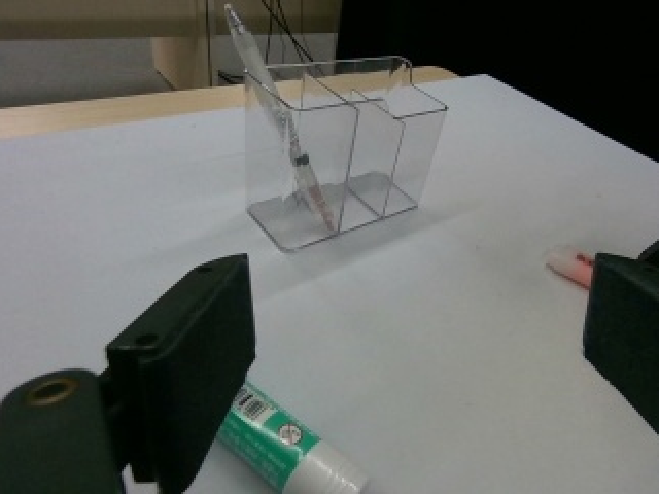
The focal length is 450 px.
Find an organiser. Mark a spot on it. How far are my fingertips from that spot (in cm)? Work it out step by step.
Where the fingertips would meet: pixel (423, 277), depth ≈ 11.4 cm
Organiser: pixel (344, 120), depth ≈ 25.4 cm
Ahead = object depth − fingertip depth = 25.4 − 11.4 = 14.0 cm
Right of the fingertips ≈ -3.2 cm
Down from the fingertips ≈ -8.0 cm
Distance = √(ahead² + right² + down²) = √(14.0² + (-3.2)² + (-8.0)²) = 16.4 cm
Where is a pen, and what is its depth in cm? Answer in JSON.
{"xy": [244, 40], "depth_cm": 24.9}
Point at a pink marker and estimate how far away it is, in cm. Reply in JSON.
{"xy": [571, 262], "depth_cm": 32.4}
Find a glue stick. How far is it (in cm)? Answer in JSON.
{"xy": [295, 460], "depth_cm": 17.1}
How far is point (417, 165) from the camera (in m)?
0.327
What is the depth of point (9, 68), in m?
1.832
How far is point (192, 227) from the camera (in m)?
0.295
